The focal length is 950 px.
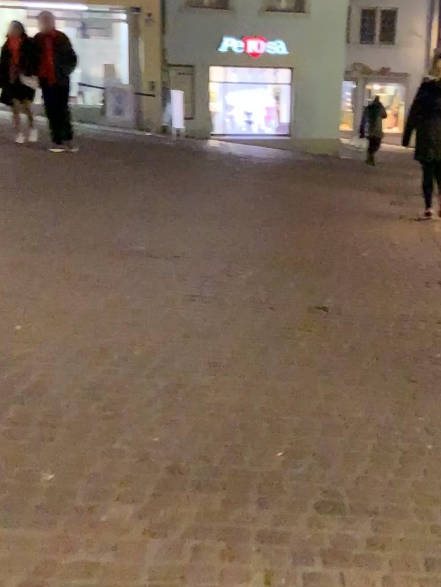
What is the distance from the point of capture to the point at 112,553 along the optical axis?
254 centimetres

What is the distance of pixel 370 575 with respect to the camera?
246 cm

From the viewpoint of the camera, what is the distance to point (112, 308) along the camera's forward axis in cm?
478

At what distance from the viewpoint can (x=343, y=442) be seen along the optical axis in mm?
3384

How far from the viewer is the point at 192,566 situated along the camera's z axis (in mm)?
2479

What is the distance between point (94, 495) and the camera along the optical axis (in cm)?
288

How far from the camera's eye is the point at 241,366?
13.6 ft

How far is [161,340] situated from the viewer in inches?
174

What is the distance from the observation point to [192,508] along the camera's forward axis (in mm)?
2821
